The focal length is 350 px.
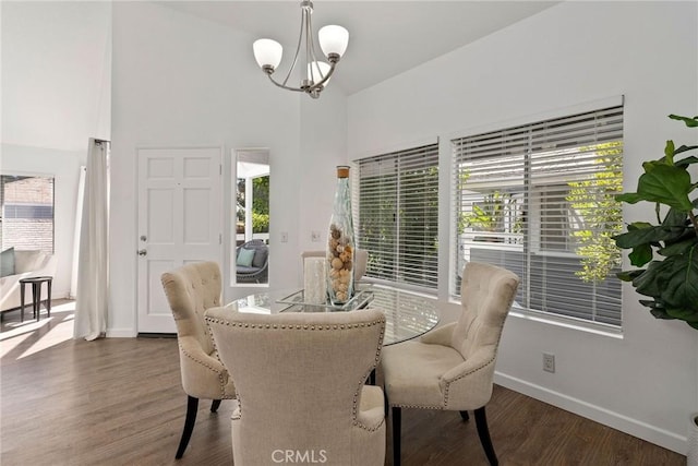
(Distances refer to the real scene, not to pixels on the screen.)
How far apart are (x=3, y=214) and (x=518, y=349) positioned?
6.79 metres

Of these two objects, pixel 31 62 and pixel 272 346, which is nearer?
pixel 272 346

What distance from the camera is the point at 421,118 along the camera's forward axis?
338 centimetres

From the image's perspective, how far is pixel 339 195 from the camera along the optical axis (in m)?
1.83

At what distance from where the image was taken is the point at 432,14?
107 inches

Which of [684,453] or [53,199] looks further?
[53,199]

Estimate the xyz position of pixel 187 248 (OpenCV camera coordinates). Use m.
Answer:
(-1.75, 0.17, 3.75)

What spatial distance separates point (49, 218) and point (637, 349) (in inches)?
282

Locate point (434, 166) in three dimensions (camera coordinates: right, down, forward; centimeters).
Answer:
(82, -64, 331)

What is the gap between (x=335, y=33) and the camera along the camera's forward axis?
2.00 m

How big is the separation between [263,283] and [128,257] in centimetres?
146

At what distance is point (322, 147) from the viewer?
3.98 meters

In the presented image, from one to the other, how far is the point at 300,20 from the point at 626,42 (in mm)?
2472

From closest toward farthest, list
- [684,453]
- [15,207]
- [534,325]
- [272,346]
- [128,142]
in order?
[272,346] < [684,453] < [534,325] < [128,142] < [15,207]

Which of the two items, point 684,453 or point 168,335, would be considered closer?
point 684,453

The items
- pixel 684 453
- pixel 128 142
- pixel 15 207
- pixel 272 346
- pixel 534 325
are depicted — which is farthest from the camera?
pixel 15 207

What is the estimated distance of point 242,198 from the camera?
3814mm

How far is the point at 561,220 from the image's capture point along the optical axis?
244cm

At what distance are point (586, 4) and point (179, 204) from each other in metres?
3.88

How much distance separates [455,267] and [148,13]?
4.04 meters

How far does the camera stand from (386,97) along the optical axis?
376cm

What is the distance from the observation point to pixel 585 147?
7.59ft

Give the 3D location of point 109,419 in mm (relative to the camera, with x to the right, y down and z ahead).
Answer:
(-1481, 1154, 2145)
